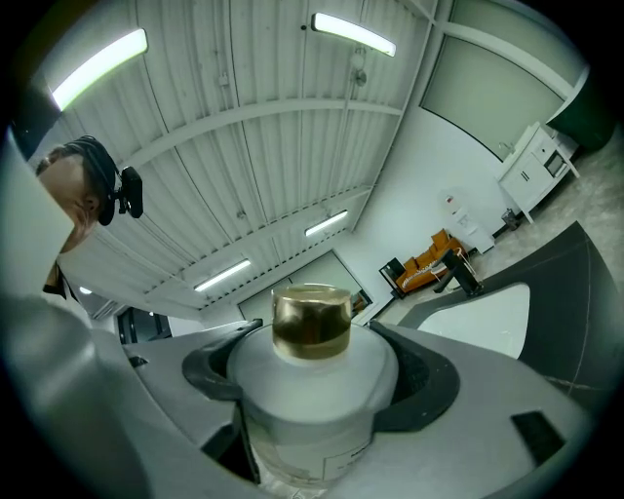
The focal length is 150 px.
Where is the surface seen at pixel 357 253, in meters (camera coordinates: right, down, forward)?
(1.511, 0.091, 5.030)

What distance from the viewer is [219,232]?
2206 millimetres

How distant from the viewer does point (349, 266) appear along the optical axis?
15.832 feet

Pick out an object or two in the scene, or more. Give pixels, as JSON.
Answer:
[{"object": "bottle", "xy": [313, 390]}, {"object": "gold cap", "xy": [310, 322]}]

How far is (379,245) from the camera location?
14.917 ft

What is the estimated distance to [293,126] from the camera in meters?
1.546

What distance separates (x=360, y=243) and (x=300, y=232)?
2506 millimetres

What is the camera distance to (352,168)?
112.07 inches

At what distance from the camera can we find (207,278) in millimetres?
2852

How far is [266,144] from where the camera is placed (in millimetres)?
1567

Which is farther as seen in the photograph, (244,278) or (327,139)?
(244,278)

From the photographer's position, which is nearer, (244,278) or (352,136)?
(352,136)

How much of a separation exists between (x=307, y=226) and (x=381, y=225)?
2.218 meters

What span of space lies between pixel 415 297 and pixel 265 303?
4107 mm

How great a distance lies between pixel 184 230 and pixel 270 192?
4.718 feet

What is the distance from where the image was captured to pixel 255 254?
334.5cm

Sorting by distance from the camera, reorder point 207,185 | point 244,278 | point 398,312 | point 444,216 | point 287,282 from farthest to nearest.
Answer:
point 287,282 → point 244,278 → point 398,312 → point 444,216 → point 207,185

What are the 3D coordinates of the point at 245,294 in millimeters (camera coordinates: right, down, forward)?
(-2086, 1319, 4118)
